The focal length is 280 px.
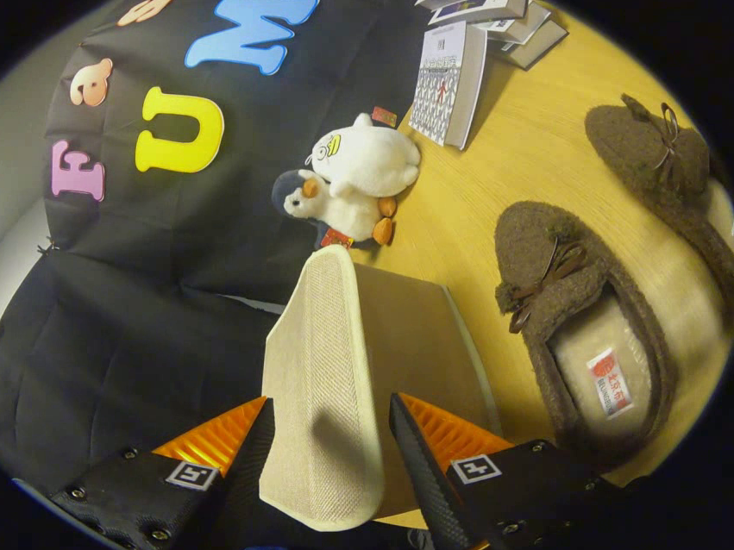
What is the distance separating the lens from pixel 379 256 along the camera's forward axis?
1.801ft

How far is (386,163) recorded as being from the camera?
43.6cm

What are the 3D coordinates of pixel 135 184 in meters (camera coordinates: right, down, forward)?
(-0.740, -0.361, 0.654)

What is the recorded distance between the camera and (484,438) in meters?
0.090

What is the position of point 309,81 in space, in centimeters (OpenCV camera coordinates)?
(-12.3, -57.7, 55.3)

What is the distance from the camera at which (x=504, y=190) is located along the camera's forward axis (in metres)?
0.292

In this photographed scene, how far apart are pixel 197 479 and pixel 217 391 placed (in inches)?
35.29

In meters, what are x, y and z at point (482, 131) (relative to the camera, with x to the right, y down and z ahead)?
(0.167, -0.228, 0.322)

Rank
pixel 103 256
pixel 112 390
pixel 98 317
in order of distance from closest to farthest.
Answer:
pixel 112 390
pixel 98 317
pixel 103 256

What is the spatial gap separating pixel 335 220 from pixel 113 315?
89.8 centimetres

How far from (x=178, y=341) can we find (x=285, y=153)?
78.2 cm

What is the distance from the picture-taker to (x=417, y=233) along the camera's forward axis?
44.8cm

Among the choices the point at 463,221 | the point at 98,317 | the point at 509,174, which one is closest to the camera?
the point at 509,174

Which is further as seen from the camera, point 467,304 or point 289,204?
point 289,204

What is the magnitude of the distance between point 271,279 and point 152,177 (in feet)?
2.038

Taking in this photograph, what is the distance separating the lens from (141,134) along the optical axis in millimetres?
542

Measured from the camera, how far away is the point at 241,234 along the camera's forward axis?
0.869m

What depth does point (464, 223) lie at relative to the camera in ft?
1.155

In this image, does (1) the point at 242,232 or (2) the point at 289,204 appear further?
(1) the point at 242,232

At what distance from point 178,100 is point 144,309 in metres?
0.824

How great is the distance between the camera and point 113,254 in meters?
0.797

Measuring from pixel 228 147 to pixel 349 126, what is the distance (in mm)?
345

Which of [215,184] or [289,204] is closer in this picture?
[289,204]
